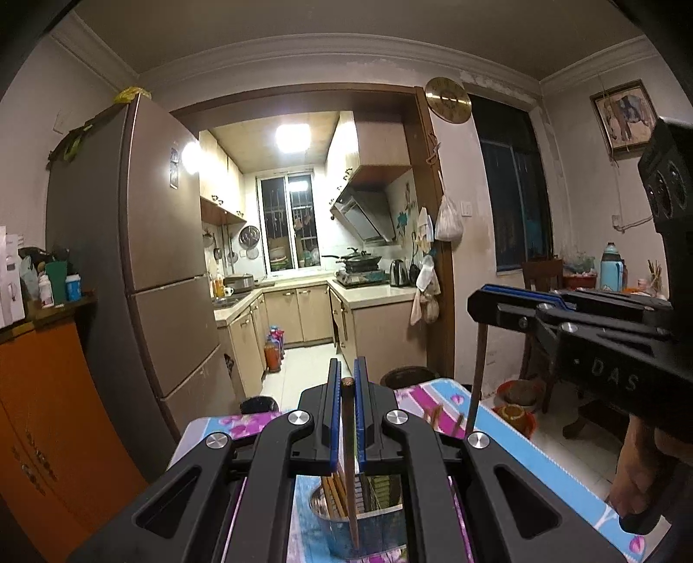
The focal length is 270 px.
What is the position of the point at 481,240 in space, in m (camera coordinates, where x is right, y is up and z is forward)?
(0.844, 0.339, 1.475)

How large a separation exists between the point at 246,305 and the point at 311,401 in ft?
7.35

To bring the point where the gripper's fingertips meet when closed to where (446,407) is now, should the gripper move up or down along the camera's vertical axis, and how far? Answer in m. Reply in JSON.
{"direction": "down", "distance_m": 0.248}

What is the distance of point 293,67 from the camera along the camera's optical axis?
1.14 m

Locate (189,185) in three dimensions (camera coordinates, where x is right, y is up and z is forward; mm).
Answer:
(-696, 492, 976)

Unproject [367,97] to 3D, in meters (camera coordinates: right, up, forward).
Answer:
(0.139, 1.215, 1.312)

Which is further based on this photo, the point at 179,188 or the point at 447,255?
the point at 447,255

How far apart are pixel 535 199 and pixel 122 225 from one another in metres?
2.50

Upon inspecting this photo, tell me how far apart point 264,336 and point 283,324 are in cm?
49.0

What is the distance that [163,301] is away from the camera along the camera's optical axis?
2.501 feet

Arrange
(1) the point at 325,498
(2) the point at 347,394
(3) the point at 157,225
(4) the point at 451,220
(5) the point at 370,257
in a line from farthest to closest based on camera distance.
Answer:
(5) the point at 370,257 > (4) the point at 451,220 > (3) the point at 157,225 > (1) the point at 325,498 > (2) the point at 347,394

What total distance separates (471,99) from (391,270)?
5.013ft

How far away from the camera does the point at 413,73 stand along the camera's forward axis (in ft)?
4.08

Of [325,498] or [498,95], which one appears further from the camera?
[498,95]

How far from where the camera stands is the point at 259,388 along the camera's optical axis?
6.927ft

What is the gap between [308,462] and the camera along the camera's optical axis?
0.07 meters

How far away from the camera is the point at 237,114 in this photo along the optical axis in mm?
1273

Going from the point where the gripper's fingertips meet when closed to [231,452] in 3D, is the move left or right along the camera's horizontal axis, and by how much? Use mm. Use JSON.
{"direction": "left", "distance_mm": 34}

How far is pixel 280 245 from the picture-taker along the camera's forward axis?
138.15 inches

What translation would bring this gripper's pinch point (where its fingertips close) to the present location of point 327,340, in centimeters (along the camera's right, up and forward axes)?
(-22.2, -52.4, 311.3)

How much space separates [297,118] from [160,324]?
2.06 m

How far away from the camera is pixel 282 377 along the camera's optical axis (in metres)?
2.46

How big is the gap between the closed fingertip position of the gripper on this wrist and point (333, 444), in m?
0.06

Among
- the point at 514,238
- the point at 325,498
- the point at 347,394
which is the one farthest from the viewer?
the point at 514,238

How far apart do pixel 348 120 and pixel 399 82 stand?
509 mm

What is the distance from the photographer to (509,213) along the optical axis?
1574 millimetres

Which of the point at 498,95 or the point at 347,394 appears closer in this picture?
the point at 347,394
